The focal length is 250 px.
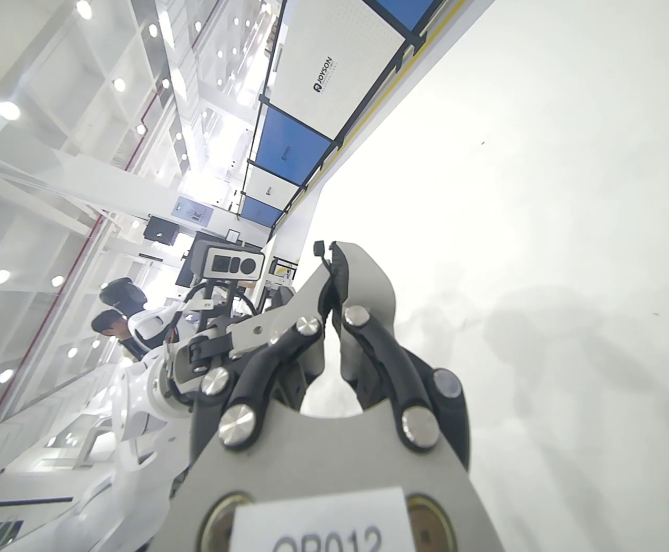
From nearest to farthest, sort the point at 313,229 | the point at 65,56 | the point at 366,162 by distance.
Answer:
the point at 366,162, the point at 313,229, the point at 65,56

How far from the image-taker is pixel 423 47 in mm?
1686

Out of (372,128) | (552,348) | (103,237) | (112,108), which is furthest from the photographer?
(103,237)

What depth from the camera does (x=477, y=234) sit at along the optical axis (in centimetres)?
20.7

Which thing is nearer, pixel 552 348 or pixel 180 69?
pixel 552 348

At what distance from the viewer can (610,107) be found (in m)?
0.144

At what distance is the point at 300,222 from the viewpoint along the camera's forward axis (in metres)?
3.577

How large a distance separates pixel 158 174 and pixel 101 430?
5.932 meters

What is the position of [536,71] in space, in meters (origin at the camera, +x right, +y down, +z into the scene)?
(0.180, -0.183, 0.197)

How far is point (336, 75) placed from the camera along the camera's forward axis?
2.166 m

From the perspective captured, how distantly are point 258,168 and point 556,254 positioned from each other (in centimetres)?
425.2

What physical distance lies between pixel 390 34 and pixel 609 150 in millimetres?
2516

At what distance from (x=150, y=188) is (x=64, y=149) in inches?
65.60

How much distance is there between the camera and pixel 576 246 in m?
0.142

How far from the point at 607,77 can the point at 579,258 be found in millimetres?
131

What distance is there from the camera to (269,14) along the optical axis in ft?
16.678

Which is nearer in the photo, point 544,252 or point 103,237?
point 544,252

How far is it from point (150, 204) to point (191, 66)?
3.689m

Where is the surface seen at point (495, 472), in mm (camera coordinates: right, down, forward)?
(98, 118, 148)

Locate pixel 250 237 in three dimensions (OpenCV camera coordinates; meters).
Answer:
(-1.831, -0.899, 5.302)

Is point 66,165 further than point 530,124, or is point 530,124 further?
point 66,165

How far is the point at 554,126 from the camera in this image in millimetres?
172

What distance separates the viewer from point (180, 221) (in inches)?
185.51
